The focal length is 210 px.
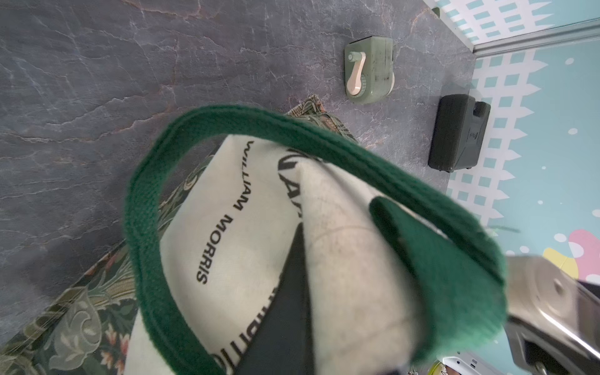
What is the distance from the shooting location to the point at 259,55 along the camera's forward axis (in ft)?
0.98

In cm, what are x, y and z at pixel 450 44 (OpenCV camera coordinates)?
(47.2, -41.0, 66.8)

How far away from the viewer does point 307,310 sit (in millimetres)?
62

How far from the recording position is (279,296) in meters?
0.06

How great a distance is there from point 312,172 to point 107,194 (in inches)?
8.89

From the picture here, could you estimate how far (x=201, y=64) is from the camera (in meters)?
0.25

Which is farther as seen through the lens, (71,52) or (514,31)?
(514,31)

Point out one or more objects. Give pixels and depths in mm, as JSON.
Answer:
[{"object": "green sharpener", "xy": [369, 69], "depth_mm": 383}, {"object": "flat black case", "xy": [458, 132], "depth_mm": 596}]

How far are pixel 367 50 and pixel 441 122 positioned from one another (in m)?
0.39

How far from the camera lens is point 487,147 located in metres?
0.76

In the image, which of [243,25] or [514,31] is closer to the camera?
[243,25]

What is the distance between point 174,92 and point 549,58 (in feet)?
3.24

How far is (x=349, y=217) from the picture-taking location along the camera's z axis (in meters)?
0.08

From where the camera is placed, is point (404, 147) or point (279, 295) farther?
point (404, 147)

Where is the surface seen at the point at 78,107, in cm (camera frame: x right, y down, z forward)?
(-20.4, -6.3, 19.1)

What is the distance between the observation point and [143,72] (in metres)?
0.22

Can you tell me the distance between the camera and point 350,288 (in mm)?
63

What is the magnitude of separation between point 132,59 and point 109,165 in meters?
0.10
